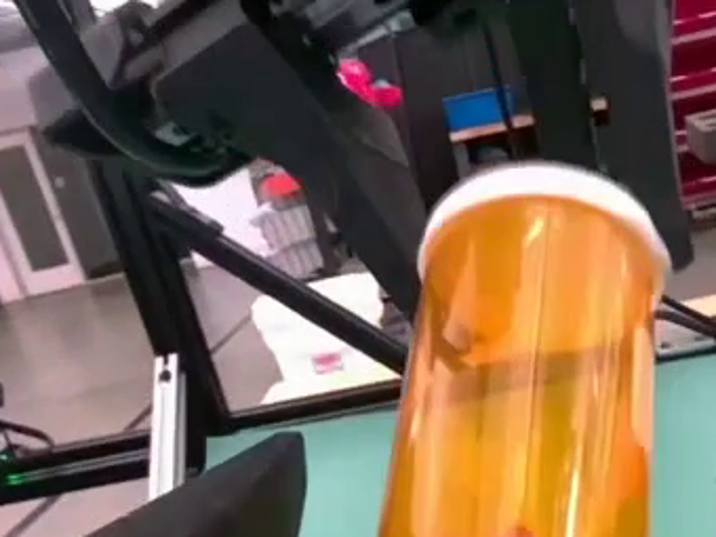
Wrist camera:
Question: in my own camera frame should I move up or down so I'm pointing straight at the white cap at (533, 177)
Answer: up

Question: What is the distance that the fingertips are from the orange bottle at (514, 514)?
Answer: about 1.7 centimeters

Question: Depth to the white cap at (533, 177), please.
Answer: about 11.5 centimeters

